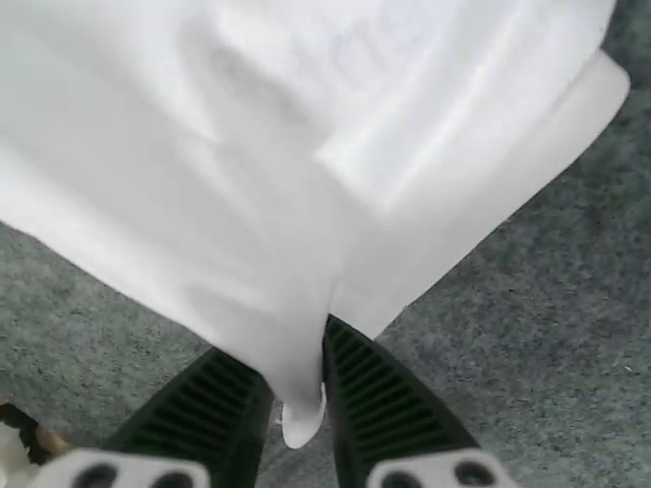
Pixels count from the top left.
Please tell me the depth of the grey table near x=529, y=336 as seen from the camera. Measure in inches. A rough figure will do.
7 in.
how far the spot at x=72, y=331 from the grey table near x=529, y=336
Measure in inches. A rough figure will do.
7 in.
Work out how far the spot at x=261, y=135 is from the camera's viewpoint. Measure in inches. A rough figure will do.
5 in.
